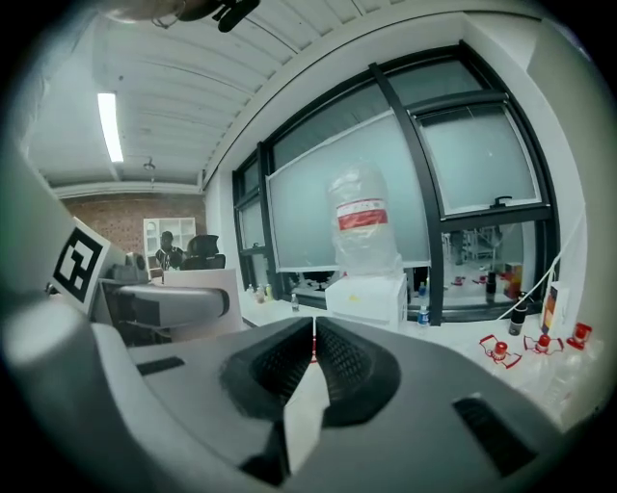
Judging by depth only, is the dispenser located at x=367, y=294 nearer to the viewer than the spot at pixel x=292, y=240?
yes
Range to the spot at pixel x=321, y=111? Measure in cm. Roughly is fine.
Its depth is about 127 cm.
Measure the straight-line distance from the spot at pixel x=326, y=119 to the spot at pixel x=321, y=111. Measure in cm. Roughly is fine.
My estimate is 16 cm.
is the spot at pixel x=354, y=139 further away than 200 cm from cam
no
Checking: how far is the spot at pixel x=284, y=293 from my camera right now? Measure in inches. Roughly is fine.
About 72 in.
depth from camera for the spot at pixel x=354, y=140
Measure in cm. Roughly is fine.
The depth is 105 cm.
